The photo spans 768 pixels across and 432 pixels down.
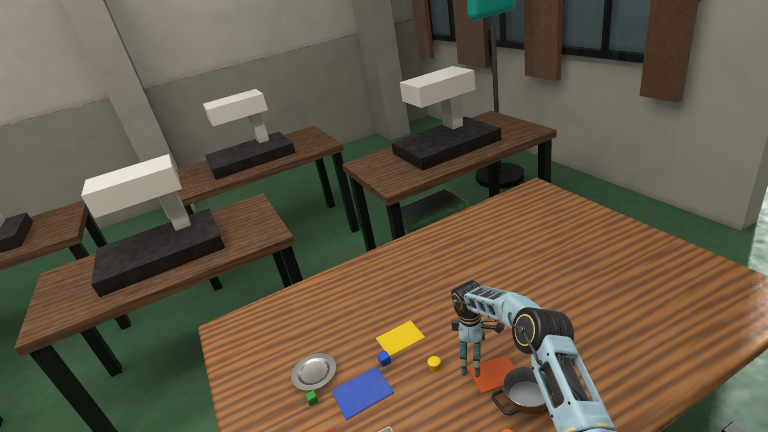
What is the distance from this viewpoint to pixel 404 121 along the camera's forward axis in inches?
210.46

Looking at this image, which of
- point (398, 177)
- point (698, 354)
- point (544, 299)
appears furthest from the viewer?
point (398, 177)

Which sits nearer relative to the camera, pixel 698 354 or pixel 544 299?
pixel 698 354

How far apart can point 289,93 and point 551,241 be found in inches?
153.38

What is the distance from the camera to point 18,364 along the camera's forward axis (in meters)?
2.98

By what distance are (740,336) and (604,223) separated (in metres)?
0.67

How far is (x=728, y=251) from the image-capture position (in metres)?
2.73

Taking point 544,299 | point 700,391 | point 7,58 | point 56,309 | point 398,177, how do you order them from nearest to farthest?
point 700,391 < point 544,299 < point 56,309 < point 398,177 < point 7,58

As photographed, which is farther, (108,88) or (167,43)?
(167,43)

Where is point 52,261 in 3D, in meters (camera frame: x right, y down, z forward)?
(-3.114, 0.427, 4.170)

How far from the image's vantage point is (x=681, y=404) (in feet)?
3.74

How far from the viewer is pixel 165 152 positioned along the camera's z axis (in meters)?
4.27

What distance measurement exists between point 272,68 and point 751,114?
412.4 cm

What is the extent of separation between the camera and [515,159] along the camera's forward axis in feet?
14.21

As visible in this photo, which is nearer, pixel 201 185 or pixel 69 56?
pixel 201 185

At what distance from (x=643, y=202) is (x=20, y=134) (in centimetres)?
531.9

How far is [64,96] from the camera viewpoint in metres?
4.11

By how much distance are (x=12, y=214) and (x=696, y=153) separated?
5.76 m

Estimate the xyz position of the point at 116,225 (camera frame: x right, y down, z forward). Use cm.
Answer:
(-278.2, 9.9, 461.6)

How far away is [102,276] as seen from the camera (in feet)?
6.88

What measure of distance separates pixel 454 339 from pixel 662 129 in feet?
8.44

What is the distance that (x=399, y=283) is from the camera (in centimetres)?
175.2

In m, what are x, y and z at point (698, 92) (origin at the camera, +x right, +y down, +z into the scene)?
(1.979, -0.777, 2.793)
